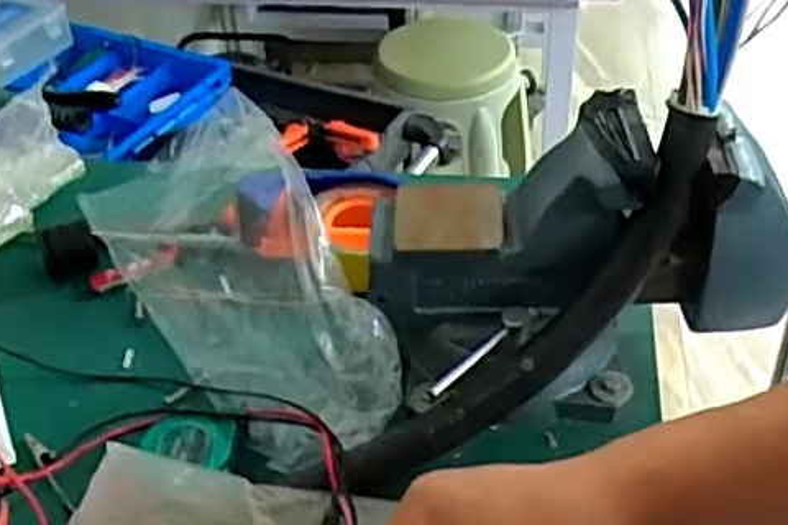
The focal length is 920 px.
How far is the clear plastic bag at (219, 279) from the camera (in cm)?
72.7
